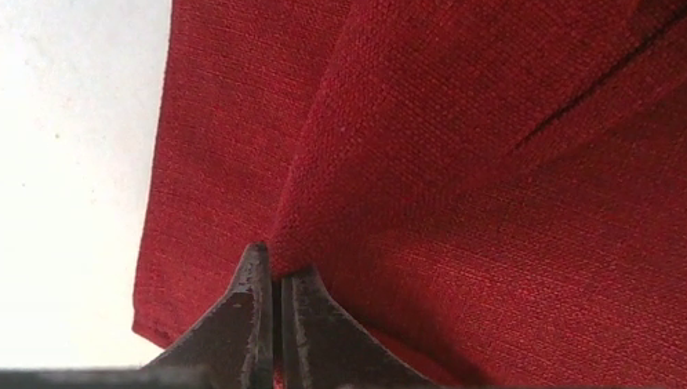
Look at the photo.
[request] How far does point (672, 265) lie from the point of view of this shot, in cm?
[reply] around 14.3cm
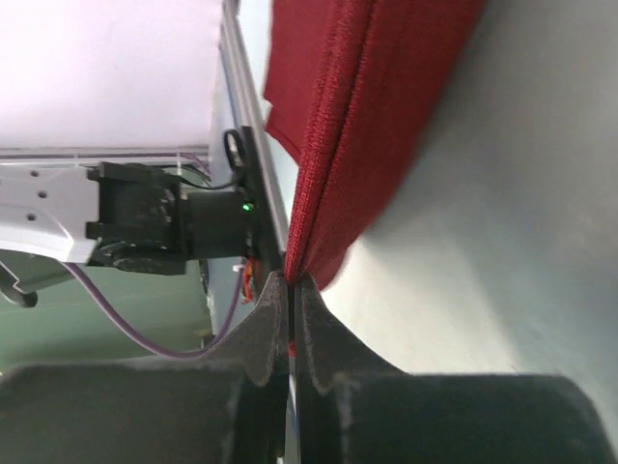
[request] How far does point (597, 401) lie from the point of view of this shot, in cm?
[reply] around 10.1cm
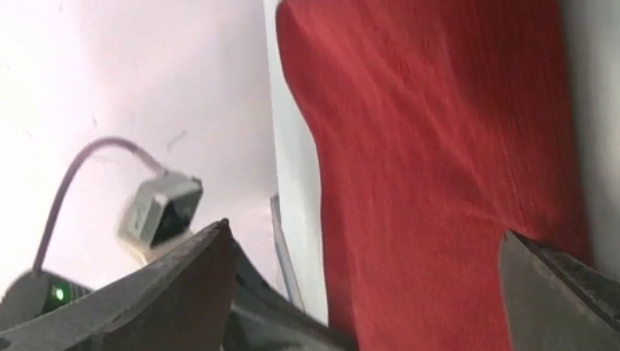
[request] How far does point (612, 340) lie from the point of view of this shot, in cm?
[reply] around 7.7cm
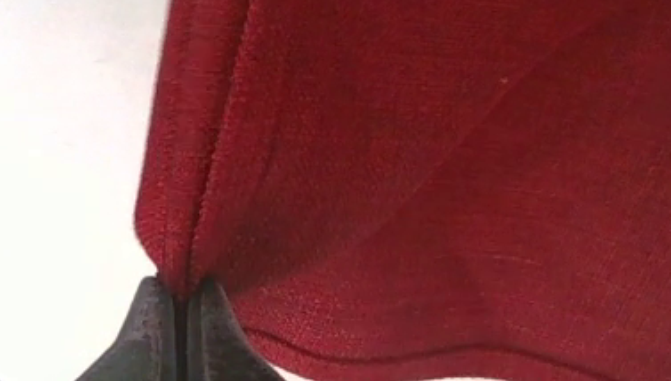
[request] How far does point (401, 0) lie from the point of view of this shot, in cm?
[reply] around 15.1cm
